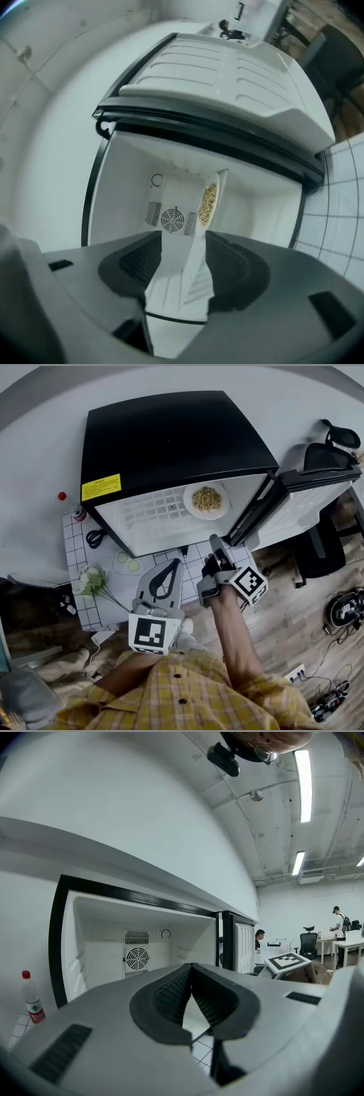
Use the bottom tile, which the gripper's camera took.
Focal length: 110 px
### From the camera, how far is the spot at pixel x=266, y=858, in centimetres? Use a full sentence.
The z-distance from the camera to the spot at pixel x=266, y=858 is 237.0 cm.

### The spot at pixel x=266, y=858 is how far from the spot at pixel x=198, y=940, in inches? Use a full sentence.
The distance from the spot at pixel x=198, y=940 to the spot at pixel x=266, y=858 is 139.7 in.

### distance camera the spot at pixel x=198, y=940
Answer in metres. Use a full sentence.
From the viewpoint of this photo, the spot at pixel x=198, y=940 is 0.379 m away.

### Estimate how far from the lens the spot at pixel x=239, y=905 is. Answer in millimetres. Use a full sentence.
The spot at pixel x=239, y=905 appears at a camera distance of 1513 mm.

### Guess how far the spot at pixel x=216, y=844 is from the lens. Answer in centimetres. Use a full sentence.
In camera coordinates, the spot at pixel x=216, y=844 has a depth of 111.7 cm.

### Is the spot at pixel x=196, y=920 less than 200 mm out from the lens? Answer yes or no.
no

